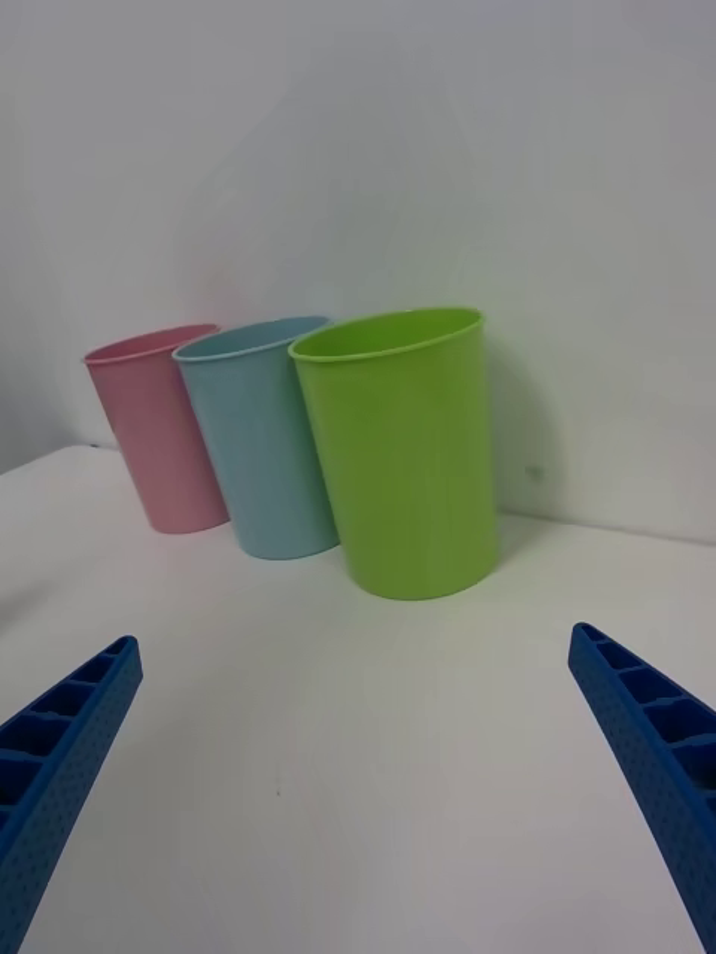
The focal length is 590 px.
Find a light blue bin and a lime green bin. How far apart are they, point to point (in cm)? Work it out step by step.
Light blue bin: pixel (246, 398), depth ≈ 53.4 cm
Lime green bin: pixel (402, 428), depth ≈ 44.3 cm
Difference across the image ≈ 13.8 cm
Depth difference = 53.4 − 44.3 = 9.1 cm
Distance = √(difference across the image² + depth difference²) = √(13.8² + 9.1²) = 16.5 cm
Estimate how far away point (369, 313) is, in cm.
61.2
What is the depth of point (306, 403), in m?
0.493
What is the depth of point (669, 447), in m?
0.494
